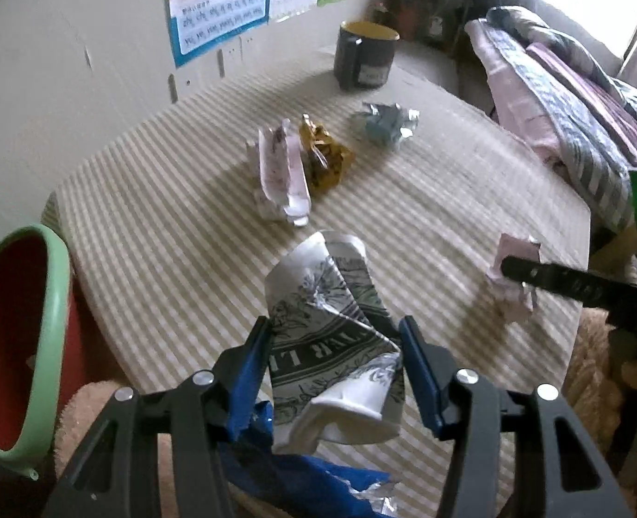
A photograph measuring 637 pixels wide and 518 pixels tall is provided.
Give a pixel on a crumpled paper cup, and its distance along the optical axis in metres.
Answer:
[334, 331], 0.101 metres

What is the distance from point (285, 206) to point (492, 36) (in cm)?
147.3

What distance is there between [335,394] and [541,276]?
167 mm

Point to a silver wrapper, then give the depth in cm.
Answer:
(385, 124), 26.2 cm

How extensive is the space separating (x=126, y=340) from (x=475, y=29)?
195.9 centimetres

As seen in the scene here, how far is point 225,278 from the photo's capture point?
0.199 metres

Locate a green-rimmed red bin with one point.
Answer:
(14, 331)

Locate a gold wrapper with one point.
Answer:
[325,154]

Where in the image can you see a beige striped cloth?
(162, 219)

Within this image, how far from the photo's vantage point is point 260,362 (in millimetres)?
98

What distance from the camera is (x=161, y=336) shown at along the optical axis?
173mm

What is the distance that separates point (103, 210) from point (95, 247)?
0.043 m

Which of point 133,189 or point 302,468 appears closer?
point 302,468

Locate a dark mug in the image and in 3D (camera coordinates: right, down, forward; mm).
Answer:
(364, 55), at (56, -265, 299)

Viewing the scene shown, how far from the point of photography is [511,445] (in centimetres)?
14.8

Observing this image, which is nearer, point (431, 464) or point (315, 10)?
point (431, 464)

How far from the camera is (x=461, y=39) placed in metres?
1.476

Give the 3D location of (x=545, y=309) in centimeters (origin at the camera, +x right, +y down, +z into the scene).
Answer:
(21.8, 5.1, 20.8)

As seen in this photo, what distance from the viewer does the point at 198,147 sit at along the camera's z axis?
262 millimetres

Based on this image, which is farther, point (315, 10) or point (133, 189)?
point (315, 10)

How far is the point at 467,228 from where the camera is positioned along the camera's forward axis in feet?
0.796

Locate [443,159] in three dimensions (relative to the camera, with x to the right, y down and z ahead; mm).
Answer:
(142, -113, 288)

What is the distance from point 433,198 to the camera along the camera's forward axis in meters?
0.256
